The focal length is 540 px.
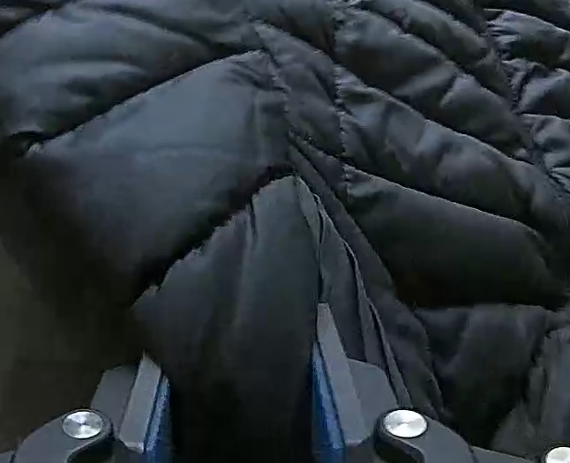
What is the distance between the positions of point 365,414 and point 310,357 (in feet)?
0.065

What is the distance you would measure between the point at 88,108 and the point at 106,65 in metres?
0.012

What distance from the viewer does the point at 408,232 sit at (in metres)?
0.185

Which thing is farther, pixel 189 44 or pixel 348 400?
pixel 189 44

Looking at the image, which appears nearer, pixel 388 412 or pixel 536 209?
pixel 388 412

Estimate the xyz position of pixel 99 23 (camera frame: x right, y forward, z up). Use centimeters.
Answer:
(-4.7, 12.6, 5.3)

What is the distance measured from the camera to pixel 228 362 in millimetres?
99

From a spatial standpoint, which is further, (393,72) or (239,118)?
(393,72)

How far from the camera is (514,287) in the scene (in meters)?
0.195

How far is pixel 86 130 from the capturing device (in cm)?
11.7

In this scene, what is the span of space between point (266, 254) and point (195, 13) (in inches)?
2.75

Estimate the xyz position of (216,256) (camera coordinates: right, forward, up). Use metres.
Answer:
(-0.013, 0.105, -0.005)

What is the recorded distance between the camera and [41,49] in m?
0.122

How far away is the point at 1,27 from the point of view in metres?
0.123

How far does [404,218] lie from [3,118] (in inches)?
5.17

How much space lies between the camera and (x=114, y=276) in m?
0.106

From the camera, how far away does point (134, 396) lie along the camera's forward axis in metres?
0.090
